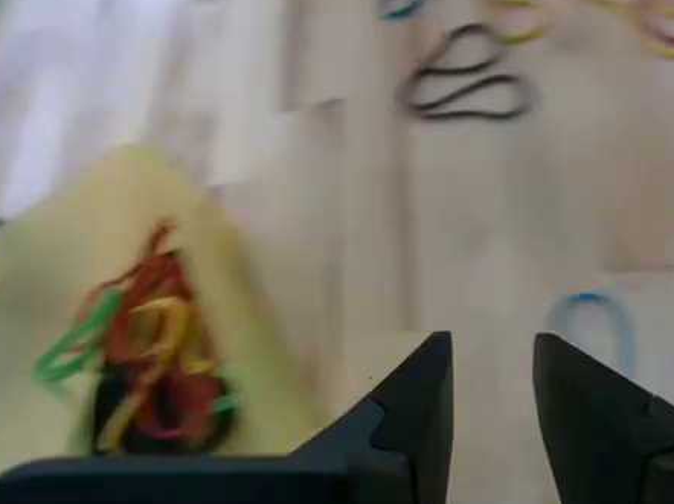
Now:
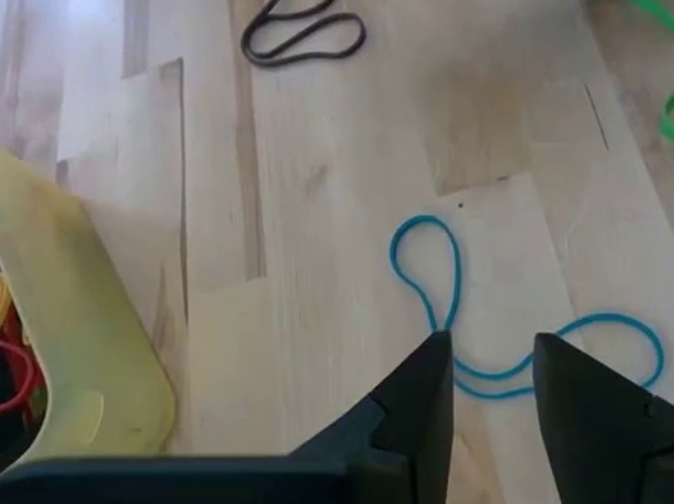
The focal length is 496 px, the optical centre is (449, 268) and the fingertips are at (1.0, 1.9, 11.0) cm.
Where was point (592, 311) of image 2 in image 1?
out of view
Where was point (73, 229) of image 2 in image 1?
[234, 259]
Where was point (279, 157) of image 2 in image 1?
[435, 213]
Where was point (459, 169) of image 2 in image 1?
[627, 252]
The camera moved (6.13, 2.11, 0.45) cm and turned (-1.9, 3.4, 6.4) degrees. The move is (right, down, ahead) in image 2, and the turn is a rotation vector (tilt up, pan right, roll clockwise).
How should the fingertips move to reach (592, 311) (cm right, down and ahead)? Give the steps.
Same point in image 1: out of view, so can't triangulate
Estimated depth ≈ 19.4 cm
Right of the camera = (x - centre x) · depth / focal length = (592 - 449) · 19.4 / 496 = 5.6 cm
Down from the camera = (y - centre y) · depth / focal length = (311 - 268) · 19.4 / 496 = 1.7 cm
From the fingertips = (right, down, depth) - fingertips = (5.6, 1.7, 19.4) - (1.0, 1.9, 11.0) = (4.6, -0.2, 8.4) cm
Is that point where the fingertips would close? no
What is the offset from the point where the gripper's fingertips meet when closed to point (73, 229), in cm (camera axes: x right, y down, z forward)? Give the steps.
Same point in image 1: (234, 259)
Lens distortion: small
Corrected for the turn = (234, 259) rotated by (1.9, -3.4, -6.4) degrees = (197, 268)
Parallax in x = 197 - 73 = 124 px
Pixels from centre = 197 - 449 = -252 px
Depth = (focal length · move right - pixels from centre · move ahead) / parallax = (496 · 6.13 - (-252) · 0.45) / 124 = (3040.48 - (-113.4)) / 124 = 3153.88 / 124 = 25.4 cm
Right of the camera ≈ -19.5 cm
Down from the camera ≈ -2.0 cm
From the fingertips = (right, down, depth) - fingertips = (-19.5, -2.0, 25.4) - (1.0, 1.9, 11.0) = (-20.5, -3.9, 14.4) cm
Is that point where the fingertips would close? no
